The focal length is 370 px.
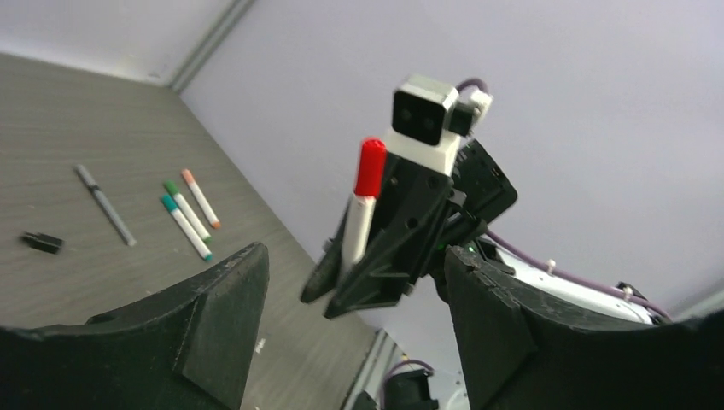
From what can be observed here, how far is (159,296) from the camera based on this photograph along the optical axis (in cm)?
9.1

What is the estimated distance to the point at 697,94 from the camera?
605 millimetres

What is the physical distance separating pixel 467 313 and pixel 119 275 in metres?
0.444

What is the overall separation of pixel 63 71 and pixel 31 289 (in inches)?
16.19

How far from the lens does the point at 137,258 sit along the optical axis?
1.509ft

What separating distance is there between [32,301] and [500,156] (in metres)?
0.697

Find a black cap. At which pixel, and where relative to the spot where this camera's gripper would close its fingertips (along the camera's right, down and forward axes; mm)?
(41, 243), offset (-326, 19, 224)

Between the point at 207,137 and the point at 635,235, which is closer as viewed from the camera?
the point at 635,235

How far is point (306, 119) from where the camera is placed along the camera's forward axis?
782mm

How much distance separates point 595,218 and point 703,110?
237mm

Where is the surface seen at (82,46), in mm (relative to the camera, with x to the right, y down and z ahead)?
(-475, -273, 620)

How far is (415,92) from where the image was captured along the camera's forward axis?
0.255 meters

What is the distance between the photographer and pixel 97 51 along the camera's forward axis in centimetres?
64.8

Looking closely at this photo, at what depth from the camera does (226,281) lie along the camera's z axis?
10.3cm

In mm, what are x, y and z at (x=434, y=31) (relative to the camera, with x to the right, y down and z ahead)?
(137, -334, 696)

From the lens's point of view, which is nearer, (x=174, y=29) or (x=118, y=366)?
(x=118, y=366)

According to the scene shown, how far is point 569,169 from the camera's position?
2.197 ft

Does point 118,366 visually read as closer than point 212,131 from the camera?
Yes

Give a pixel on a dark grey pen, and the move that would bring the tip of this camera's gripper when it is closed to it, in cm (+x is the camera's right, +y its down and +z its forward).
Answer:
(104, 205), offset (-32.6, -2.0, 31.7)

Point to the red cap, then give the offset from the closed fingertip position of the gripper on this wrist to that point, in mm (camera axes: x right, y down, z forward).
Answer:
(370,167), offset (7, -37, 34)
